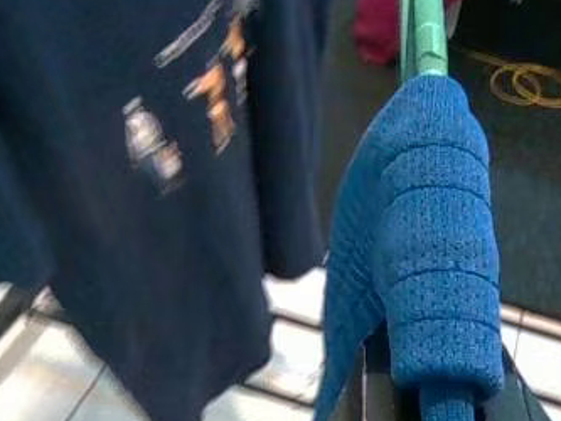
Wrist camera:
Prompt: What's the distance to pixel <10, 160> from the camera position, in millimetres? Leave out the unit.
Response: 415

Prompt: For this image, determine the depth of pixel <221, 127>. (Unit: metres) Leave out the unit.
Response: 0.525

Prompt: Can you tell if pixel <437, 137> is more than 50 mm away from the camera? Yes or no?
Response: yes

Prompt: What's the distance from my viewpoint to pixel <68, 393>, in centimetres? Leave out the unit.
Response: 89.0

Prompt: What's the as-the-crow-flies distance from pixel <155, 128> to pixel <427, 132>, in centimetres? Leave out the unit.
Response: 39.5

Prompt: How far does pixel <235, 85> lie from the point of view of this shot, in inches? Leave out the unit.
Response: 20.7

